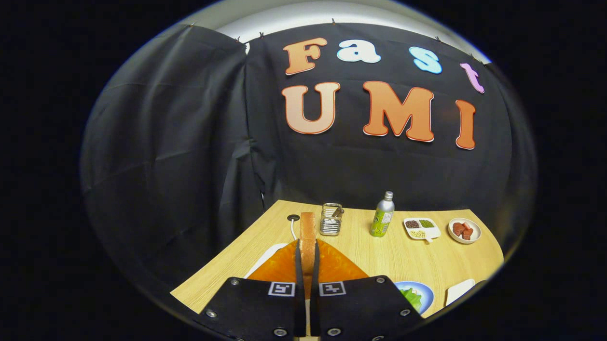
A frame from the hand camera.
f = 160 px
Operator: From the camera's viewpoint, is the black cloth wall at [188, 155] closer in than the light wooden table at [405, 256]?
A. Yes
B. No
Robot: B
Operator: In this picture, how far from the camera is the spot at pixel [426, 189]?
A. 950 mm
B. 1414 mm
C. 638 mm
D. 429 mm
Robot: C
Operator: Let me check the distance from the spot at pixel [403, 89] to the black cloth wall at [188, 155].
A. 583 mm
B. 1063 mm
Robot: B
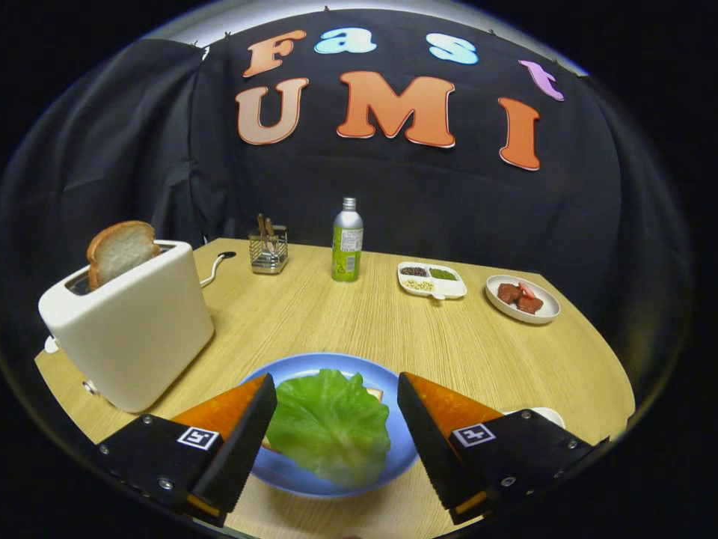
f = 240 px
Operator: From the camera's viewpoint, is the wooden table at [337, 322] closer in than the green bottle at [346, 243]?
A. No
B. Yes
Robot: B
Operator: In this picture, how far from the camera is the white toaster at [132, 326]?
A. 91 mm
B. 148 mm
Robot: B
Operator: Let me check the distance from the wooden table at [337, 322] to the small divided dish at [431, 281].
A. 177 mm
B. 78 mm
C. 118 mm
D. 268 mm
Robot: D
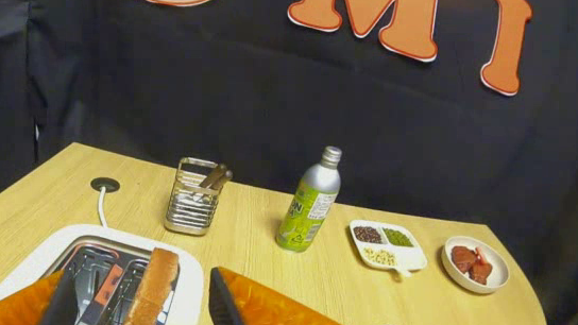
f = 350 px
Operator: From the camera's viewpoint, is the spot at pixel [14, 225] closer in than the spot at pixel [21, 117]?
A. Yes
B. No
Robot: A
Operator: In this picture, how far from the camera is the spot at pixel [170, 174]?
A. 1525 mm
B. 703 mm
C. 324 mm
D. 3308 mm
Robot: B
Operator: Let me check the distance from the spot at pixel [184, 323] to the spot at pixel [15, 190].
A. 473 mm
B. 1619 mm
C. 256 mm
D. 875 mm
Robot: A
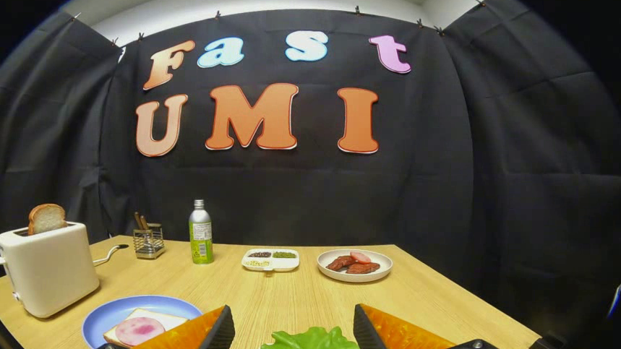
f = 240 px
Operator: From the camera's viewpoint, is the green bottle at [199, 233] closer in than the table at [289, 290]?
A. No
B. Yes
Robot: A
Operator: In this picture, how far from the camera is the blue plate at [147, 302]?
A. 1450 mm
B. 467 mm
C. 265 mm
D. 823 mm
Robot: C
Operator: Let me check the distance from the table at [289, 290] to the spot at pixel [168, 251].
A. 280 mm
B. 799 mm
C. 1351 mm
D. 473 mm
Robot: D
